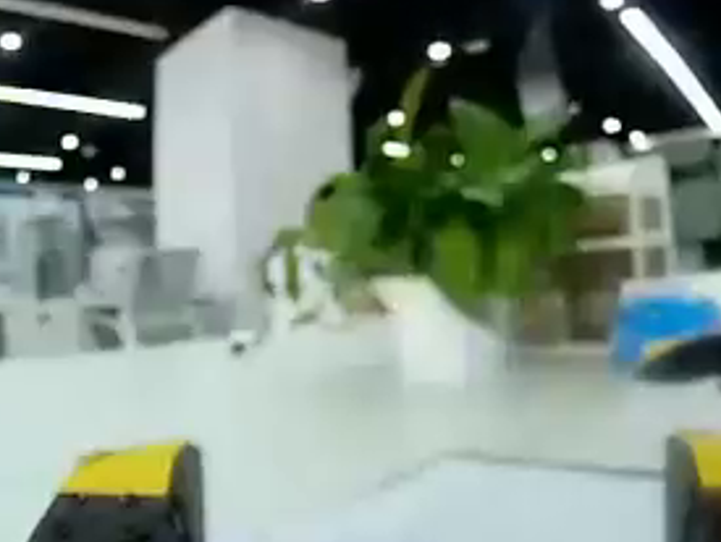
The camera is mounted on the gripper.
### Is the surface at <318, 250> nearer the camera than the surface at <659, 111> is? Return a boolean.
True

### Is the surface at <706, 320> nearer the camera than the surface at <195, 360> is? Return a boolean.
True

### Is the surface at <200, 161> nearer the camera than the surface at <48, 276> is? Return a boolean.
False

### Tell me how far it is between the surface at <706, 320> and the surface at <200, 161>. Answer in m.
3.29 metres

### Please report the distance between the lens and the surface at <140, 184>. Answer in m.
5.13 metres

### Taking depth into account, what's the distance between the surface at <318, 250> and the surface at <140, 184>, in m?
5.01 metres

